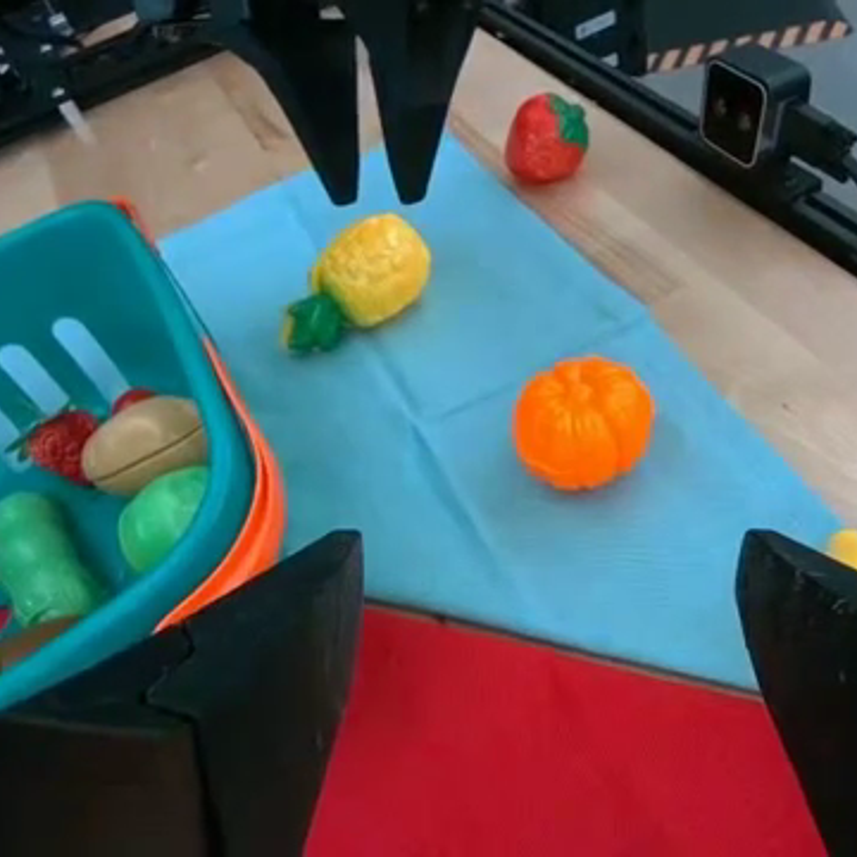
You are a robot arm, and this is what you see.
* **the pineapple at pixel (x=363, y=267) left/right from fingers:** Left by 68 millimeters.
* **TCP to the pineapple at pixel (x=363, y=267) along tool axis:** 264 millimeters.
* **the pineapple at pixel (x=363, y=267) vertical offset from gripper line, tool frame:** Up by 8 millimeters.
